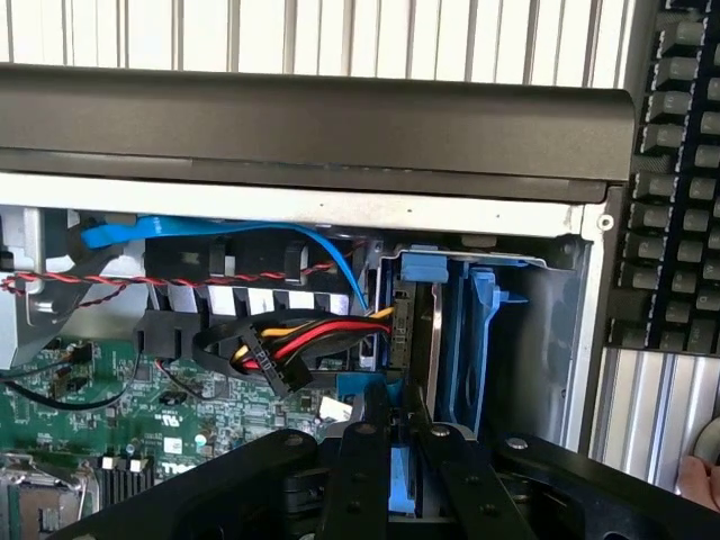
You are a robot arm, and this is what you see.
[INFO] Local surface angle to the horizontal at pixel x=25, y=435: 2°
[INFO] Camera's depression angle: 83°
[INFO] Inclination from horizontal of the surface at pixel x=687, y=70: 5°
